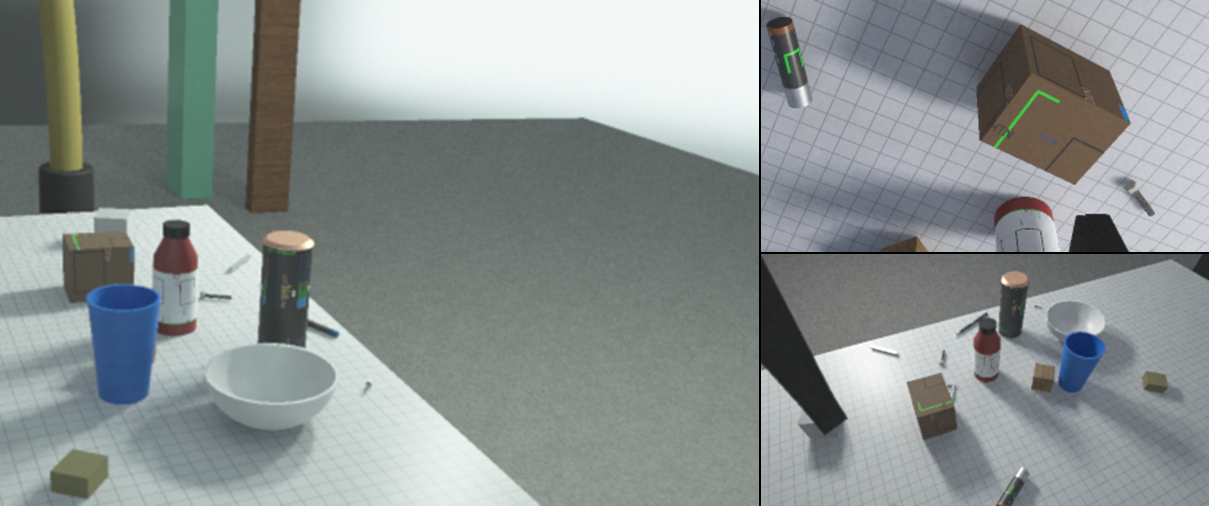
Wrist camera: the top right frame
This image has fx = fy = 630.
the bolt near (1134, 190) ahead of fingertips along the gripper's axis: 11.8 in
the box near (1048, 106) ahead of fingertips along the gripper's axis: 9.6 in
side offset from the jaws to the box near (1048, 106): 3.9 in right
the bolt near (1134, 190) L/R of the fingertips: right
